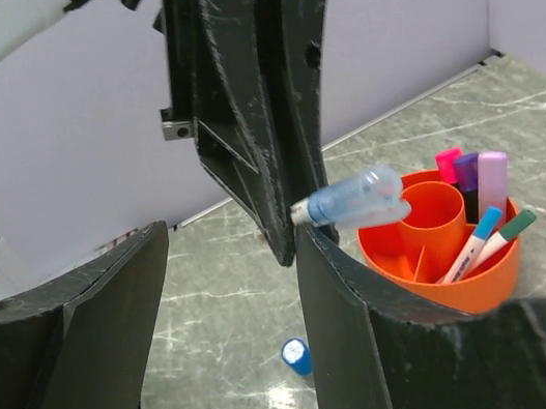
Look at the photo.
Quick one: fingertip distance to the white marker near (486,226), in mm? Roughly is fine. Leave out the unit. 313
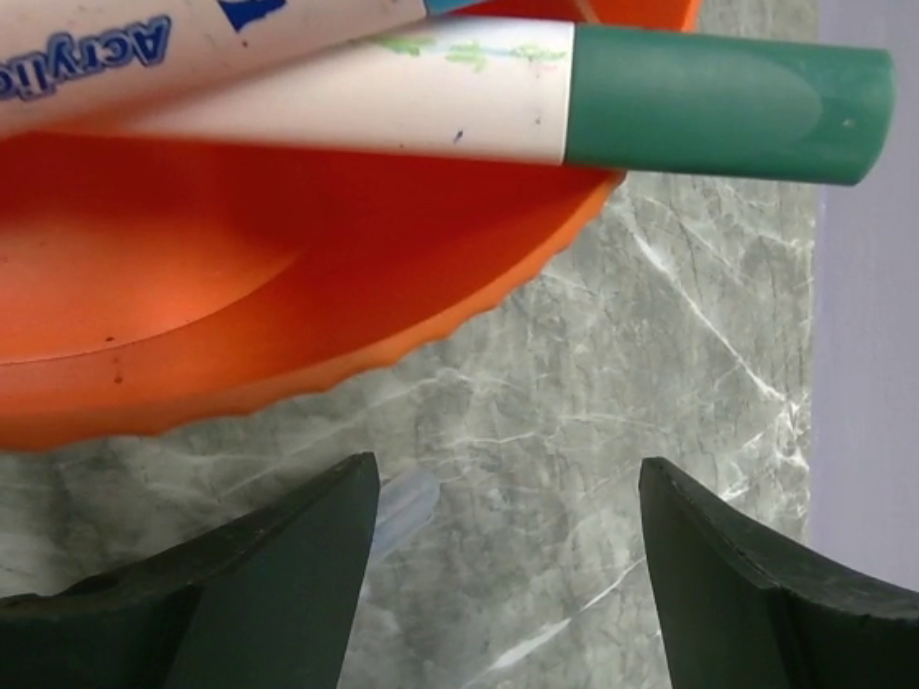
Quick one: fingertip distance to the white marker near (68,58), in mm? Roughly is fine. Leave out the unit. 112
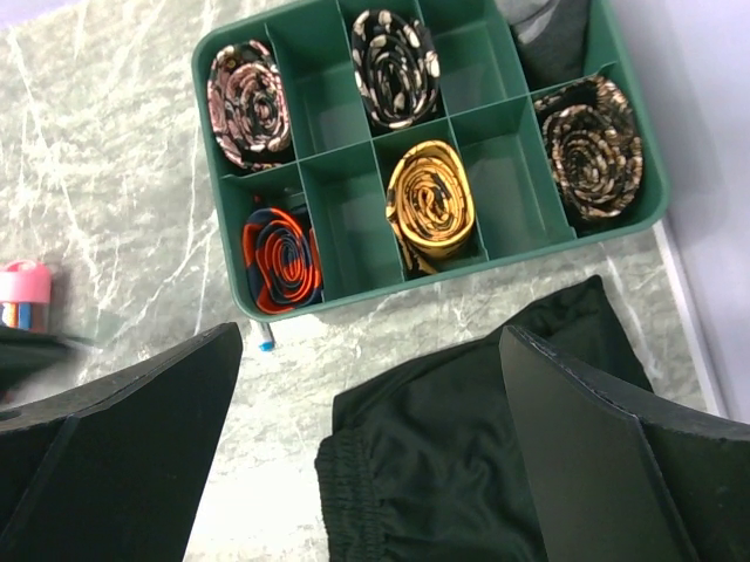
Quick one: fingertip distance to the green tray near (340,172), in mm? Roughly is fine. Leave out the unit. 269
